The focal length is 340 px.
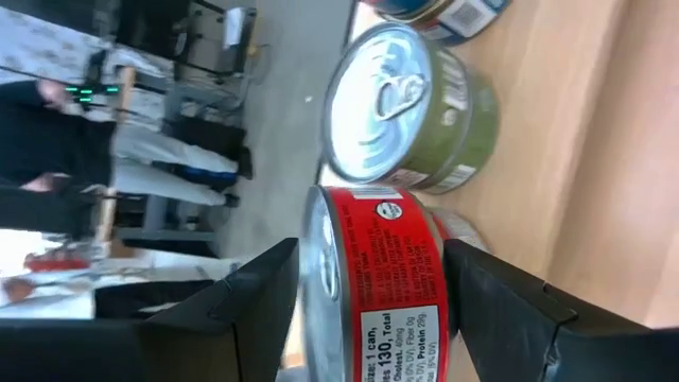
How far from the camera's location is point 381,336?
0.09m

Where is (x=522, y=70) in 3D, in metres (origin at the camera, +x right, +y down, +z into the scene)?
(0.097, -0.066, 0.183)

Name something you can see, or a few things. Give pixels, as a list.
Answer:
- person (64,159)

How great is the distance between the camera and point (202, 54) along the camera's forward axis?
3.18 metres

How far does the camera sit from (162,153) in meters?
2.25

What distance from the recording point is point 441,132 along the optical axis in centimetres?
16.1

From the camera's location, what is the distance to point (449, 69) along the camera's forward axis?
163mm

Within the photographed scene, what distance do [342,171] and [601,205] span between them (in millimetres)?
143

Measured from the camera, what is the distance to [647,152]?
6.83 inches

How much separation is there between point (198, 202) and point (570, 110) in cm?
261.7

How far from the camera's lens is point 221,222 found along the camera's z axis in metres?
2.85

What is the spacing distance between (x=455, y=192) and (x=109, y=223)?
285.6 centimetres

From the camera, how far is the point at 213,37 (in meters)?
3.24

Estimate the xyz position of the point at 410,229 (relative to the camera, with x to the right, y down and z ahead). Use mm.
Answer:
(20, 11, 101)

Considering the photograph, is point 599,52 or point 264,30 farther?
point 264,30

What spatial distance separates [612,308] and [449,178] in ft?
0.35

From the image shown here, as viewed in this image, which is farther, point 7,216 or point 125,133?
point 7,216
